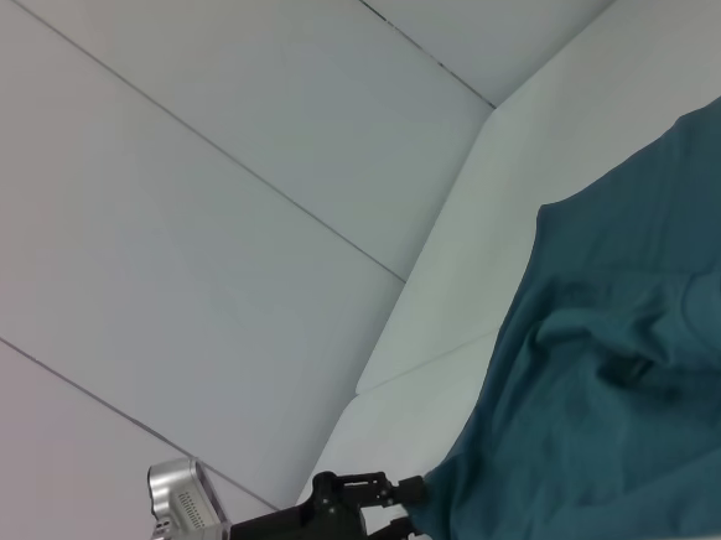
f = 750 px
[request] What's the camera's distance to the pale panelled wall near x=206, y=212?
[reply] The camera is 1.06 m from the pale panelled wall near x=206, y=212.
[request] i need the depth for the surface at x=237, y=486
[reply] Looks like 0.96 m.
[request] the depth at the surface at x=431, y=138?
[reply] Estimated at 1.25 m.
